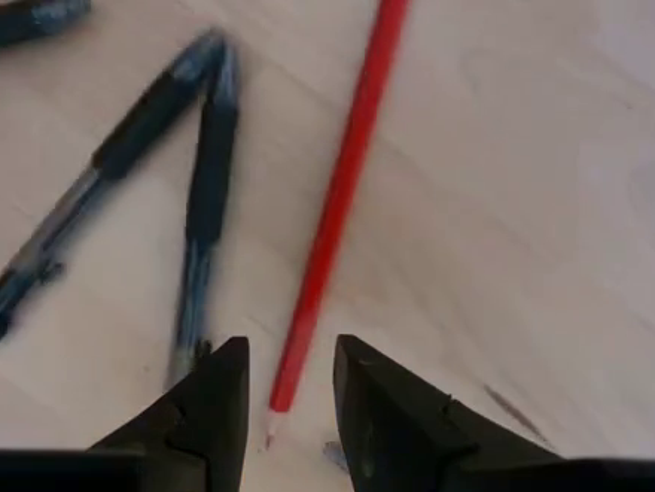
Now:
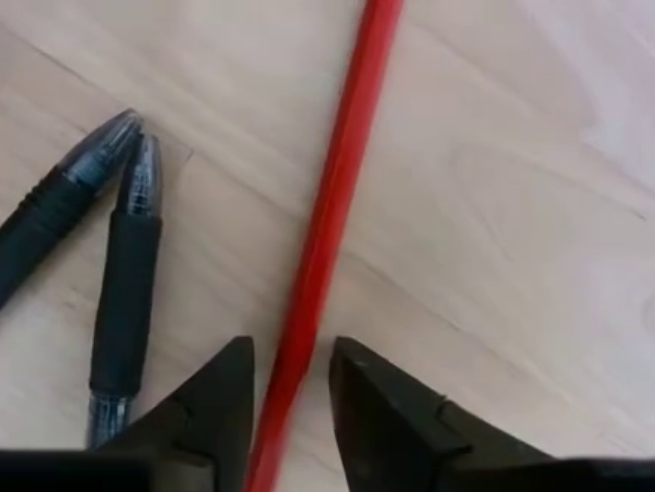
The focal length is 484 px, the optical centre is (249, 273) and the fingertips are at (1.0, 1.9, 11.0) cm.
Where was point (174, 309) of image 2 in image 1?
[247, 177]
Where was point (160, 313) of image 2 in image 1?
[236, 180]
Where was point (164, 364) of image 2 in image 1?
[238, 219]
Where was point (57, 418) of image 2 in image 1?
[160, 262]
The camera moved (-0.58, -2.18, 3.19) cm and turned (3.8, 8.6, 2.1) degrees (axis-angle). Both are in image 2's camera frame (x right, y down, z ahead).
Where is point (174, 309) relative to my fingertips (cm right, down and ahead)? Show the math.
Match in image 1: (247, 177)
Lens distortion: small
Without the rotation = (247, 177) rotated by (-3.8, -8.6, -2.1) degrees = (171, 211)
Disparity in y = 211 - 309 = -98 px
Pixels from centre = 211 - 273 = -62 px
Depth = (focal length · move down - pixels from centre · move ahead) / disparity = (484 · (-2.18) - (-62) · 3.19) / (-98) = (-1055.12 - (-197.78)) / (-98) = -857.34 / (-98) = 8.7 cm
Right of the camera = (x - centre x) · depth / focal length = (174 - 249) · 8.7 / 484 = -1.3 cm
Down from the camera = (y - centre y) · depth / focal length = (309 - 273) · 8.7 / 484 = 0.6 cm
Offset = (right, down, depth) - fingertips = (-1.3, 0.6, 8.7) - (1.0, 1.9, 11.0) = (-2.3, -1.3, -2.3) cm
Would closing now pinch that exact spot? no
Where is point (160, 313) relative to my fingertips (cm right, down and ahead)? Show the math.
Match in image 1: (236, 180)
Lens distortion: small
Without the rotation = (236, 180) rotated by (-3.8, -8.6, -2.1) degrees = (160, 214)
Disparity in y = 214 - 313 = -99 px
Pixels from centre = 214 - 273 = -59 px
Depth = (focal length · move down - pixels from centre · move ahead) / disparity = (484 · (-2.18) - (-59) · 3.19) / (-99) = (-1055.12 - (-188.21)) / (-99) = -866.91 / (-99) = 8.8 cm
Right of the camera = (x - centre x) · depth / focal length = (160 - 249) · 8.8 / 484 = -1.6 cm
Down from the camera = (y - centre y) · depth / focal length = (313 - 273) · 8.8 / 484 = 0.7 cm
Offset = (right, down, depth) - fingertips = (-1.6, 0.7, 8.8) - (1.0, 1.9, 11.0) = (-2.6, -1.2, -2.2) cm
Would closing now pinch that exact spot? no
